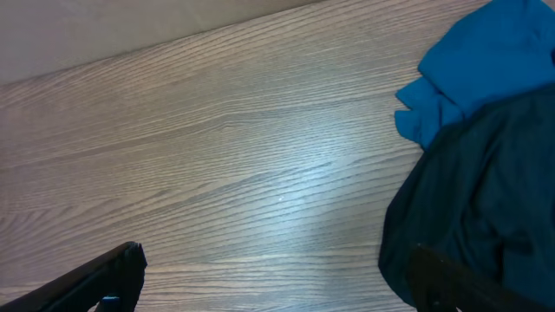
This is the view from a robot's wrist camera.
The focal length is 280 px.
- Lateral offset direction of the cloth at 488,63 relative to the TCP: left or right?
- right
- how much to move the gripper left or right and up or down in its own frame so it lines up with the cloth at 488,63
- right by 27.1 centimetres, then up by 3.0 centimetres
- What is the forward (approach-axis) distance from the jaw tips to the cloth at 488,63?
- 30.3 centimetres
